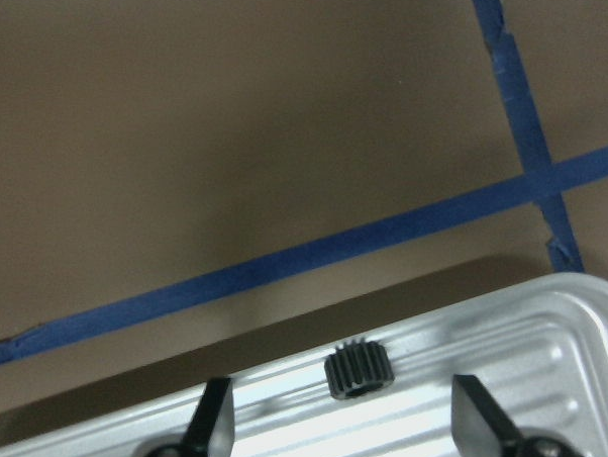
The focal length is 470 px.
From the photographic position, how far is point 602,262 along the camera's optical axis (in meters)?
0.163

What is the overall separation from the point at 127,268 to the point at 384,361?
98 mm

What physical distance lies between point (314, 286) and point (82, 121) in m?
0.105

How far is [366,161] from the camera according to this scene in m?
0.168

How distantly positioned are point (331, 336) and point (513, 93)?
4.21 inches

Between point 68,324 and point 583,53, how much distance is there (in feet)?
0.688

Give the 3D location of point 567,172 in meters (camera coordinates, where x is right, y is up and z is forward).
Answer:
(0.092, 0.020, 0.163)

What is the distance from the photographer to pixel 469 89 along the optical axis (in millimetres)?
165

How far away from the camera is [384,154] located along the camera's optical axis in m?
0.167

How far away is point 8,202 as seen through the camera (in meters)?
0.177

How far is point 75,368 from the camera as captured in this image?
0.177 m

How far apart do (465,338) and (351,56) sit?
10.7 cm

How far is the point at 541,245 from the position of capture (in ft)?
0.539

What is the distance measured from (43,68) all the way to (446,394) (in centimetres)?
18.9

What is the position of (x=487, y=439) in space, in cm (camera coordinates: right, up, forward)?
(4.7, -5.4, 12.0)

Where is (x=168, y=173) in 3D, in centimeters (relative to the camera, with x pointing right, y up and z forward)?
(-5.0, 2.0, 17.2)

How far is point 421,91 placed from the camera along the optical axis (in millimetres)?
166

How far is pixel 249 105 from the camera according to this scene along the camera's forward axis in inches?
6.69
